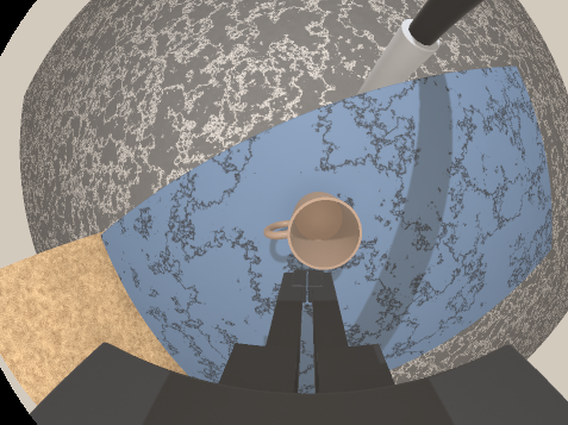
L/R offset from the gripper to the mug seen at column 320, row 231 - 0.9 inches to the right
the spot at pixel column 273, row 254 left-right relation to gripper - left
camera depth of the mug seen at column 320, row 231 - 13.6 inches
the spot at pixel column 431, row 91 height off gripper centerline, wrist view - 9.8 inches up
